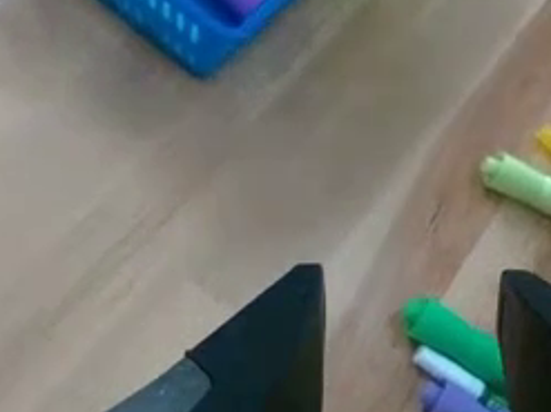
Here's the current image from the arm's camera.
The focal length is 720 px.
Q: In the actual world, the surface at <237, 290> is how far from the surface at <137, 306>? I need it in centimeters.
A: Around 3.9 cm.
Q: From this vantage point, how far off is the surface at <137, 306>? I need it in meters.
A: I'd estimate 0.281 m.
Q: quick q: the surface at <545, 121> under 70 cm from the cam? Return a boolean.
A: true
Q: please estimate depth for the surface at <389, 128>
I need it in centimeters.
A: Estimated at 34.1 cm.
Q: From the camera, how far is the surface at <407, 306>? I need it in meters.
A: It's about 0.299 m away.
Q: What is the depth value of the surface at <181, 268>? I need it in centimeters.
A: Its depth is about 29.1 cm.
